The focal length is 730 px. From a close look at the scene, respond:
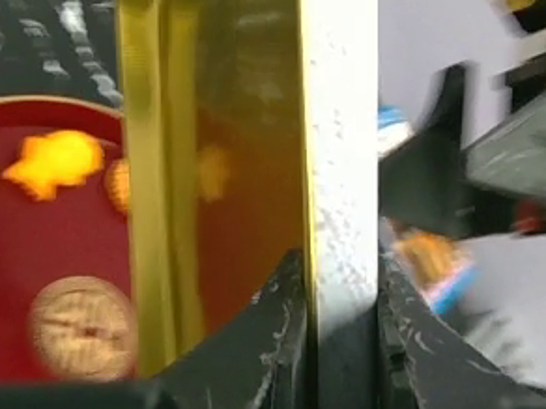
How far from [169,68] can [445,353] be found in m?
0.167

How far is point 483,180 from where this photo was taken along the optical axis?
0.272 metres

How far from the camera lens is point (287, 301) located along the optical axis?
111 millimetres

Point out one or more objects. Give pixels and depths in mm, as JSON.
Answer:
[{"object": "tin lid", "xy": [247, 146], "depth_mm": 183}]

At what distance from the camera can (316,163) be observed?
0.367 ft

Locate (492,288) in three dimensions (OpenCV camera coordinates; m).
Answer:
(0.269, 0.103, 0.875)

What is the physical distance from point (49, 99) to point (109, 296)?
0.133 meters

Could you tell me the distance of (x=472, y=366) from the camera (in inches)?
3.35

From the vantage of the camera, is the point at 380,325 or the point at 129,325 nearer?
the point at 380,325

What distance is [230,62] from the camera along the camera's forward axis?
18.8 centimetres

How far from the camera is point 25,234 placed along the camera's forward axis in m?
0.466

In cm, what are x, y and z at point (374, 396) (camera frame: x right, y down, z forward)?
(1.7, 3.1, 11.9)

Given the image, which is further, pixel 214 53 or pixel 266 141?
pixel 214 53

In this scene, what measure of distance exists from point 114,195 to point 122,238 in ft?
0.099

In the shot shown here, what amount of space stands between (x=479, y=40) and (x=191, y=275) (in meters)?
0.669

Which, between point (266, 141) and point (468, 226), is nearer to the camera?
point (266, 141)

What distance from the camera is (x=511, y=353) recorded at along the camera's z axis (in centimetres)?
85.1

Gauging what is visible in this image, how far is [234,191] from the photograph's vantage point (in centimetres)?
19.4
